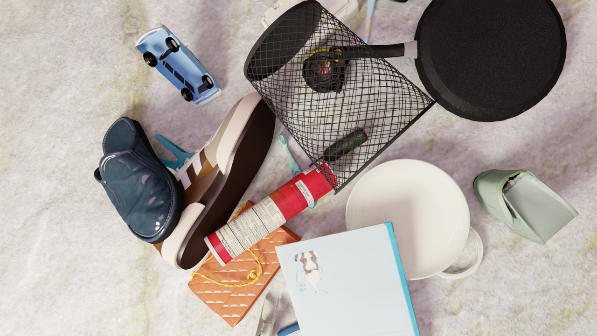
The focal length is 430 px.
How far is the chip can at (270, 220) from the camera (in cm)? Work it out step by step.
Opposite edges: (212, 253), (332, 170)
Actual size across the line of sight ≈ 22.1 cm
Size in the image = √((332 - 212)² + (253 - 170)²) = 146 px
Distance from the camera = focal length · actual size / size in the image = 430 · 22.1 / 146 = 65.1 cm
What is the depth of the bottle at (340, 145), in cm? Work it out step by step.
Opposite edges: (319, 161), (365, 133)
Actual size across the line of sight ≈ 8.7 cm
Size in the image = √((365 - 319)² + (161 - 133)²) = 54 px
Distance from the camera = focal length · actual size / size in the image = 430 · 8.7 / 54 = 69.3 cm
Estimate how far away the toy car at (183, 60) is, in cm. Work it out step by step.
Opposite edges: (144, 33), (211, 99)
Actual size across the line of sight ≈ 14.9 cm
Size in the image = √((211 - 144)² + (99 - 33)²) = 94 px
Distance from the camera = focal length · actual size / size in the image = 430 · 14.9 / 94 = 68.2 cm
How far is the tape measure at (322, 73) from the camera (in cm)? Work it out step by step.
Opposite edges: (303, 63), (348, 63)
Actual size across the line of sight ≈ 7.4 cm
Size in the image = 348 - 303 = 45 px
Distance from the camera = focal length · actual size / size in the image = 430 · 7.4 / 45 = 70.7 cm
